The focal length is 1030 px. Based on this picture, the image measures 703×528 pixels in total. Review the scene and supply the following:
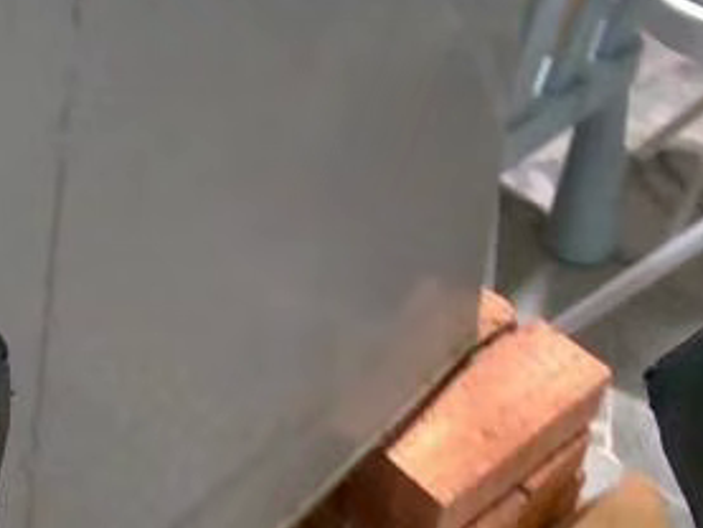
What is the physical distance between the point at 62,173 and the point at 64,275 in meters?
0.05

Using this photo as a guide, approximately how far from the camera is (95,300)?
0.45 meters

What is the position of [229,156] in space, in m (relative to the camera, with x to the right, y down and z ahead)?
(-0.058, -0.050, 0.482)

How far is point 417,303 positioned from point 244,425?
18.2 centimetres

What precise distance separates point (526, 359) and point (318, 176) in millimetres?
378

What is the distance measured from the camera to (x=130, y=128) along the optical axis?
422 millimetres

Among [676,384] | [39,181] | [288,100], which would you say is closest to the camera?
[676,384]

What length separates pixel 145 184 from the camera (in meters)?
0.44

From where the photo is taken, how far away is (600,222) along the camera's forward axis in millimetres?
1208

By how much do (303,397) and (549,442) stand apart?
0.914 ft

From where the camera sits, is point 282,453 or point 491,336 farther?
point 491,336

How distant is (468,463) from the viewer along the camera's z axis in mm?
788

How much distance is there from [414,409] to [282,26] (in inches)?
16.50

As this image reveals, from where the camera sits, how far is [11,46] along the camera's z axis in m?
0.36

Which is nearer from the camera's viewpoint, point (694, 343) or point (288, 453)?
point (694, 343)

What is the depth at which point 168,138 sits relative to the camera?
0.44 meters

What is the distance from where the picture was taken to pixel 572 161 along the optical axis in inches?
46.31

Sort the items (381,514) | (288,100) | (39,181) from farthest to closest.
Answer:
(381,514) → (288,100) → (39,181)

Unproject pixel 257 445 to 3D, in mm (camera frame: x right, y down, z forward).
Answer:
(-59, 113, 633)

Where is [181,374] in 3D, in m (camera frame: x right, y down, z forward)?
(-0.089, 0.058, 0.530)

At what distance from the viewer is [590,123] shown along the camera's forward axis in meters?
1.13

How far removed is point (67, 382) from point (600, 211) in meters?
0.85

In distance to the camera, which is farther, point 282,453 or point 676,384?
point 282,453
